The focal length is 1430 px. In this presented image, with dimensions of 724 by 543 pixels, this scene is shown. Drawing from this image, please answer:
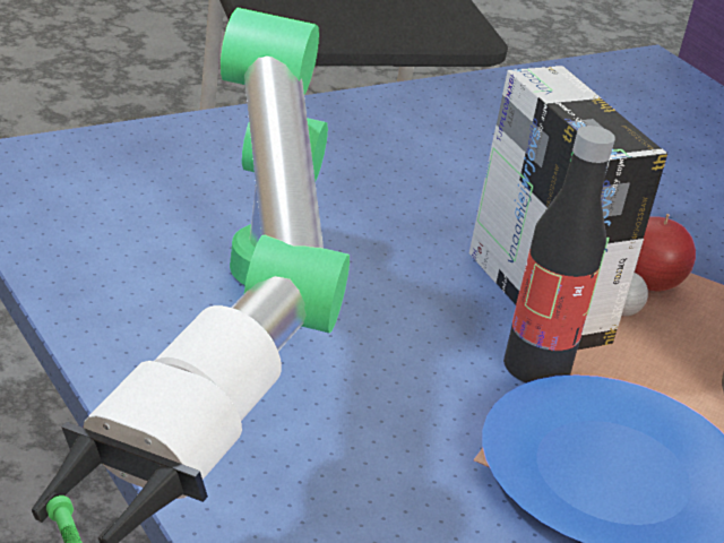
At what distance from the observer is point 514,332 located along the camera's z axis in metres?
1.236

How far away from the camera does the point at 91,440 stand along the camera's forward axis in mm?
904

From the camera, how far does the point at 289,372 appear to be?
3.966 feet

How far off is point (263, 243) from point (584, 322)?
345 millimetres

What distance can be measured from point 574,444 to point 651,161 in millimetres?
244

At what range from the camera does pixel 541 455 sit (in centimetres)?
115.6

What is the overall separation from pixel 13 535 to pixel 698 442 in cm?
104.8

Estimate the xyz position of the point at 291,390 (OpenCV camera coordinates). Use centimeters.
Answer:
(-5.9, 9.9, 118.9)

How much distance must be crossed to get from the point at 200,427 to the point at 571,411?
0.421 m

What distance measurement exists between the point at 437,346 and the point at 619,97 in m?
0.620

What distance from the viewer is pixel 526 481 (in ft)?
3.660

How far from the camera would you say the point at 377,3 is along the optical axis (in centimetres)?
240.2

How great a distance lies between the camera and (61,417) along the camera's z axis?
2.108 meters

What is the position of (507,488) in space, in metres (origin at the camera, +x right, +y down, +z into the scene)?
(0.111, 0.166, 1.098)

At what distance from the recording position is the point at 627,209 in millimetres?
1219

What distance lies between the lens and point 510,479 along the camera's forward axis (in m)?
1.110

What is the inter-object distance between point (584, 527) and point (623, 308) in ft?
1.005

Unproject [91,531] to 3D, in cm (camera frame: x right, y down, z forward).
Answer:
(-36.6, 35.1, 192.3)
